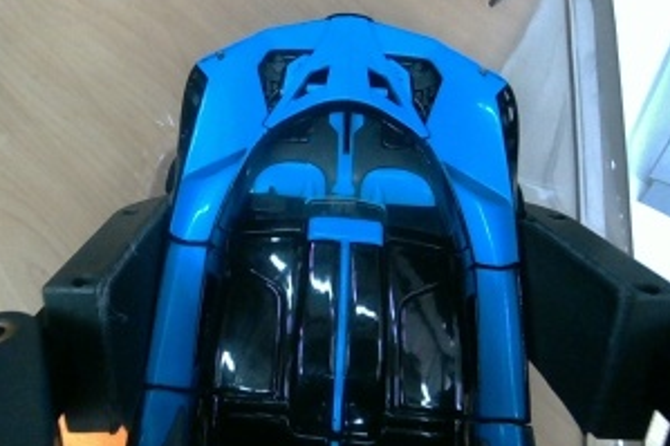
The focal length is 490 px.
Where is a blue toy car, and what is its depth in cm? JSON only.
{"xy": [337, 366], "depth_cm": 7.2}
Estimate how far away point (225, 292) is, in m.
0.079
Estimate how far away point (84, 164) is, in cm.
24.3
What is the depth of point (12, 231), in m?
0.233
